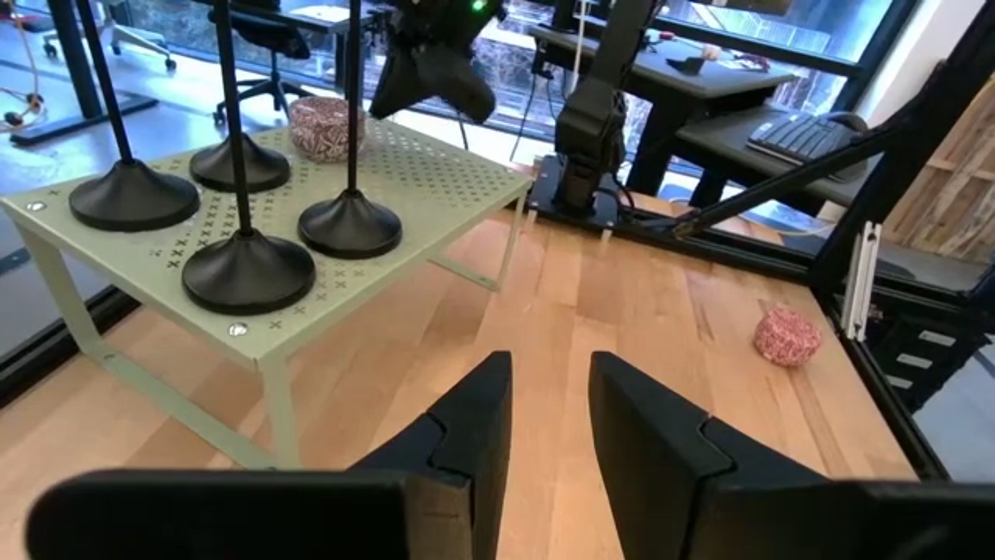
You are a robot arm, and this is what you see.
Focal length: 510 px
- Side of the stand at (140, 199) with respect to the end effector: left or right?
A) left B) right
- A) left
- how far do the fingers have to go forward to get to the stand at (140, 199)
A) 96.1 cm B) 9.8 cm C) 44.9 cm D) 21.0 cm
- D) 21.0 cm
